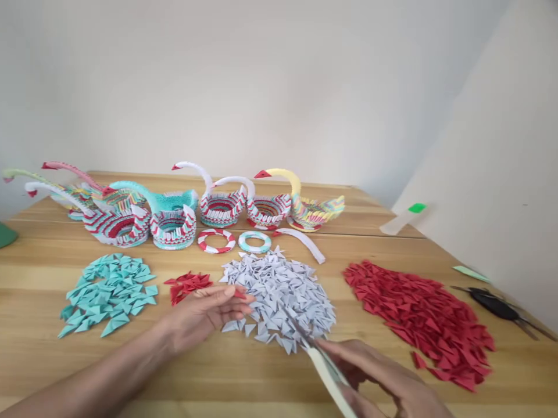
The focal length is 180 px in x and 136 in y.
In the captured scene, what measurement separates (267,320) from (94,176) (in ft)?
2.797

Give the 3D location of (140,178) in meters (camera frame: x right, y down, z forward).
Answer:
(-0.566, -0.169, 0.634)

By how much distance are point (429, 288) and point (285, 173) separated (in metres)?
0.429

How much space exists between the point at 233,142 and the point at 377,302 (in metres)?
0.658

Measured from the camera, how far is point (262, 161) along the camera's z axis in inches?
25.84

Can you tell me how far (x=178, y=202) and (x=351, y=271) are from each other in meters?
0.497

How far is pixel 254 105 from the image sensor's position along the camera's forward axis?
1.873ft

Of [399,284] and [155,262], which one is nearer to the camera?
[155,262]

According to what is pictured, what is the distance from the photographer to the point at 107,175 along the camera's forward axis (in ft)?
1.874

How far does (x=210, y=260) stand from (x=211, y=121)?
55.8 centimetres

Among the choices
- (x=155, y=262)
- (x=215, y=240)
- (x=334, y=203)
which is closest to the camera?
(x=155, y=262)

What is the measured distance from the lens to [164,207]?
0.459m

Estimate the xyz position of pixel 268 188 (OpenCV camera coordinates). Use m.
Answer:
(-0.044, -0.100, 0.705)

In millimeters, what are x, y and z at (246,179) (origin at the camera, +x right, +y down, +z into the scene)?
(-75, -89, 417)

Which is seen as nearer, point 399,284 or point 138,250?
point 138,250

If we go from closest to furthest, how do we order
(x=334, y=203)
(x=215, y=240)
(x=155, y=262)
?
(x=155, y=262), (x=215, y=240), (x=334, y=203)

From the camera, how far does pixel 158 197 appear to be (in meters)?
0.451

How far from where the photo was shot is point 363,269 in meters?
0.500

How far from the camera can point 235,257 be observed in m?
0.420

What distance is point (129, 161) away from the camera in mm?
553

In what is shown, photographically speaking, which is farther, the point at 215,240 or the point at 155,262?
the point at 215,240

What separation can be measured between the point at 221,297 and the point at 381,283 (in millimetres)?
366

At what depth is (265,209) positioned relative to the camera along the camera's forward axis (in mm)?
574
